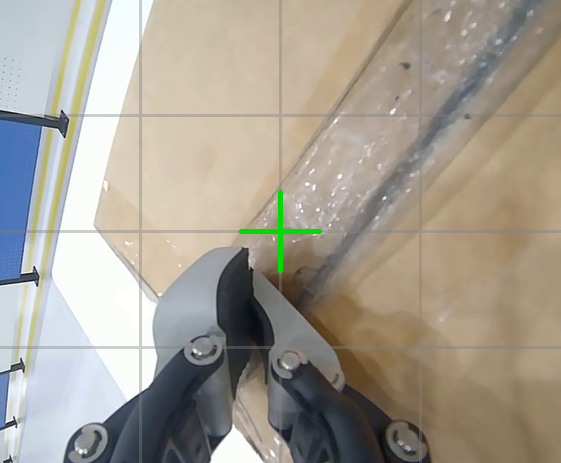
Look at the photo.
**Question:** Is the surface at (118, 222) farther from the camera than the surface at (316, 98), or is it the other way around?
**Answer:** The surface at (118, 222).

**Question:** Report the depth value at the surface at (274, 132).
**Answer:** 0.120 meters.

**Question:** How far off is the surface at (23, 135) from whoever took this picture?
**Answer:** 2.111 meters, roughly.

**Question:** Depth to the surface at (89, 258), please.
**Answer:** About 0.502 meters.

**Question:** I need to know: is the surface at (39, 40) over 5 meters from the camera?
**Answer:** no

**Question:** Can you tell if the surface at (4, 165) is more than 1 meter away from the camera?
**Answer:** yes

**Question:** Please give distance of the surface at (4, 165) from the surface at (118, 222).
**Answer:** Somewhere around 2.691 meters.

